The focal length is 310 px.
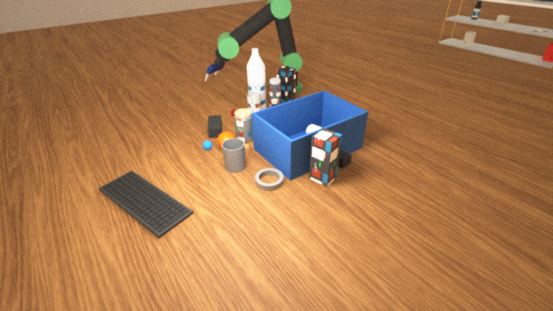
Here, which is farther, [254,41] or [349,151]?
[254,41]

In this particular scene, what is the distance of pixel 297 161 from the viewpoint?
1.095 m

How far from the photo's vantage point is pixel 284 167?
1.123 m

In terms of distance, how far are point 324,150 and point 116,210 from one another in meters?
0.714

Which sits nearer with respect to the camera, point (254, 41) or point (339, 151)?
point (339, 151)

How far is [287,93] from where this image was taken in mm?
1572

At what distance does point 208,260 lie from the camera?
0.846 m

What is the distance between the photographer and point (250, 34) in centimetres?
152.8

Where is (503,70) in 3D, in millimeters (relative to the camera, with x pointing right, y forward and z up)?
(1519, 2045, 571)

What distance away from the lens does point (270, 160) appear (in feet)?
3.961

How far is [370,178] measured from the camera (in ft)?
3.714

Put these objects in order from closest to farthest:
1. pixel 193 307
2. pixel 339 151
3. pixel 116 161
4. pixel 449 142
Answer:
pixel 193 307 < pixel 339 151 < pixel 116 161 < pixel 449 142

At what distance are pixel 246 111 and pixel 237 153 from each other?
0.833ft

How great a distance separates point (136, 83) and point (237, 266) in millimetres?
1542

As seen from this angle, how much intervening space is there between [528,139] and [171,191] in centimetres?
149.9

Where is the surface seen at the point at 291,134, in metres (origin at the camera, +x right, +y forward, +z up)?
(0.068, 1.376, 0.096)

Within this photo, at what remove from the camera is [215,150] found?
1293mm
